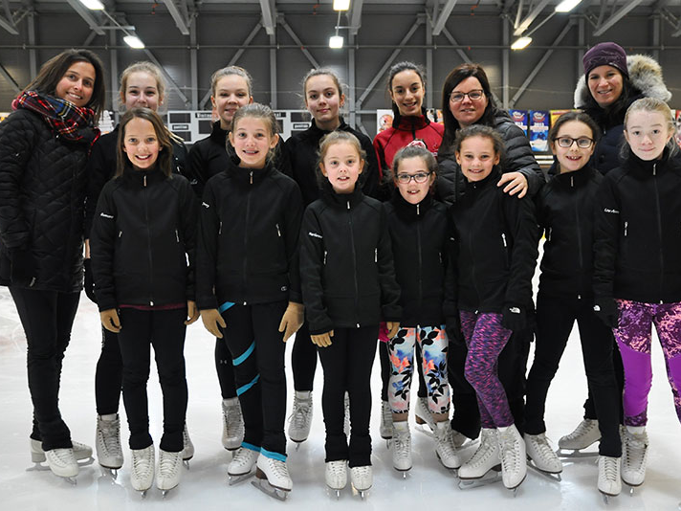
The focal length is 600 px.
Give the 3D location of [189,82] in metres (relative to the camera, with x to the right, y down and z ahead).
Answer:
(-3.30, -3.79, 13.32)

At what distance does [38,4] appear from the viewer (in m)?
13.2

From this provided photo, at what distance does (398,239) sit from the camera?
216cm

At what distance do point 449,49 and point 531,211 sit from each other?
12.2 m

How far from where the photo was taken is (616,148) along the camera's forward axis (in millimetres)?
2173

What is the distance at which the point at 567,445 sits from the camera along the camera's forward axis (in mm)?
2353

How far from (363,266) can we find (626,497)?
1182mm

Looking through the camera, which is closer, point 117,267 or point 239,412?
point 117,267

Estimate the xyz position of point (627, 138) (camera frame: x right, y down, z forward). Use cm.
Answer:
(97, -39, 197)

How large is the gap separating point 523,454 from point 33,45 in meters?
14.3

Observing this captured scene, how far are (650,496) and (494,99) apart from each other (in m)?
1.56

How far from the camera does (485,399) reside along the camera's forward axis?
2088mm

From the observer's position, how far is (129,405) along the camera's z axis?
6.93ft

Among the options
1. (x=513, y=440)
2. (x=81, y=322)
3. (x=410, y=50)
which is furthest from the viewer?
(x=410, y=50)

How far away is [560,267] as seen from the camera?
204 centimetres

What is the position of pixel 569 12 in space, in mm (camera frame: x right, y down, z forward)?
(5140, -5440, 13174)

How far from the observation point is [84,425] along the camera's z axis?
112 inches

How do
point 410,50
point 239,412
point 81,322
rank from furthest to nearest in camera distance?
point 410,50 → point 81,322 → point 239,412

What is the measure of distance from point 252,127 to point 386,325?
85 cm

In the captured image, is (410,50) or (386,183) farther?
(410,50)

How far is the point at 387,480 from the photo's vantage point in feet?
7.13

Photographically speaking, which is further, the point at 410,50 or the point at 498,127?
the point at 410,50

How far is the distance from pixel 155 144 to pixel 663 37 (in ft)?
47.7
